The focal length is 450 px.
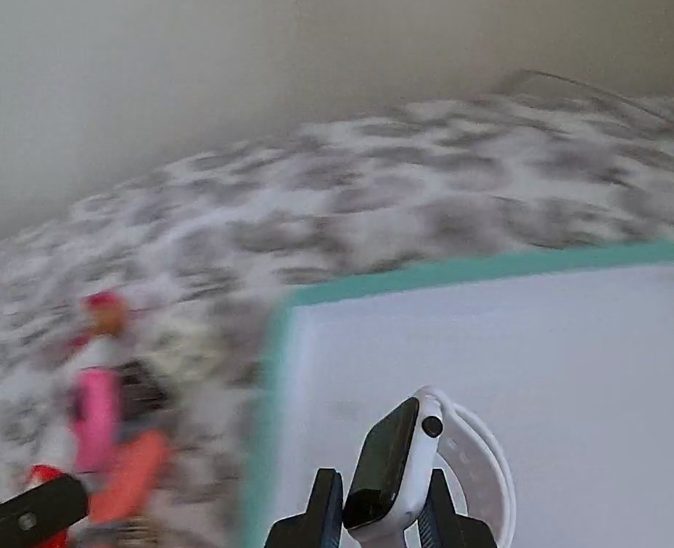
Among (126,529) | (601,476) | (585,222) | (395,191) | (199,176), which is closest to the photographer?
(601,476)

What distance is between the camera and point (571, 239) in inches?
10.06

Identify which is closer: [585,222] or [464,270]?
[464,270]

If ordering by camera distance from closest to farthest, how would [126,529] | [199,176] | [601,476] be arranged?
[601,476]
[126,529]
[199,176]

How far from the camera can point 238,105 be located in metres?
0.504

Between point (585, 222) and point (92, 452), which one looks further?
point (585, 222)

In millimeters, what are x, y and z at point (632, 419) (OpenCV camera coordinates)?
(138, 62, 168)

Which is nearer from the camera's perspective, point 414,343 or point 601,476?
point 601,476

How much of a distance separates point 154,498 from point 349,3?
46.0 cm

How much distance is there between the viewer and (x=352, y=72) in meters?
0.454

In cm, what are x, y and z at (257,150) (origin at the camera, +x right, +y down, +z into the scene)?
(-8.8, -13.7, 47.5)

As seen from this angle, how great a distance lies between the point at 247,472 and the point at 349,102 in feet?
1.312

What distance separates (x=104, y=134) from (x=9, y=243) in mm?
325

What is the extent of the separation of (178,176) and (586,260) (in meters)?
0.448

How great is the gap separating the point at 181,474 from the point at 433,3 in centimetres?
45.6

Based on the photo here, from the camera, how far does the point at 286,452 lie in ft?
0.695

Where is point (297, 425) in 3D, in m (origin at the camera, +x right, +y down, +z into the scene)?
(-0.021, 0.079, 0.224)

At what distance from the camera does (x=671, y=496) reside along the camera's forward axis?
0.136 m

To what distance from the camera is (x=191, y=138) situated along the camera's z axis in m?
0.544

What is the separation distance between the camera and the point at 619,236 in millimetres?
244

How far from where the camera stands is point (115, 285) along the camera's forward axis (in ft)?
1.279

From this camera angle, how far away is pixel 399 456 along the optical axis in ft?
0.340

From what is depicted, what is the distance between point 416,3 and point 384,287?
0.323m
